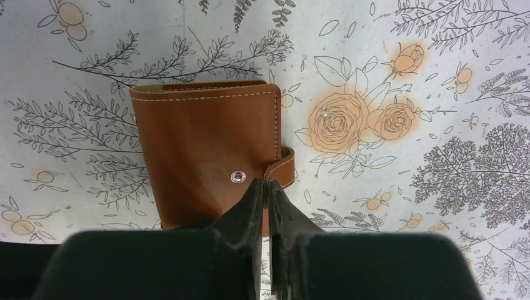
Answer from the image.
Question: What direction should the gripper shift laterally to get farther from the metal snap stud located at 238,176?
Answer: right

Question: In a straight line, is the brown leather card holder located at 210,123 more than 3 centimetres from where the gripper's fingertips are?
Answer: yes

Question: Vertically in the frame, which direction is the metal snap stud from the brown leather card holder located at 210,123: down or up?
Answer: down

